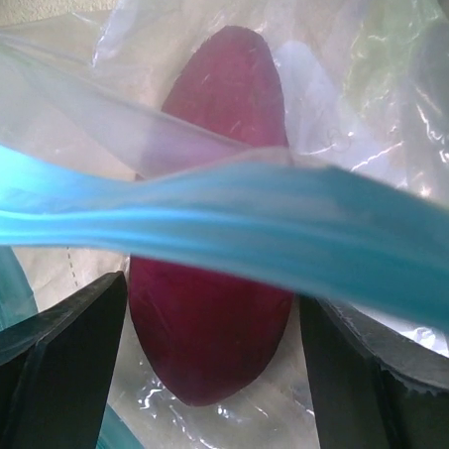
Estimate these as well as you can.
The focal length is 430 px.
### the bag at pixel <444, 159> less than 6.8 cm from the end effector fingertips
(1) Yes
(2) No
2

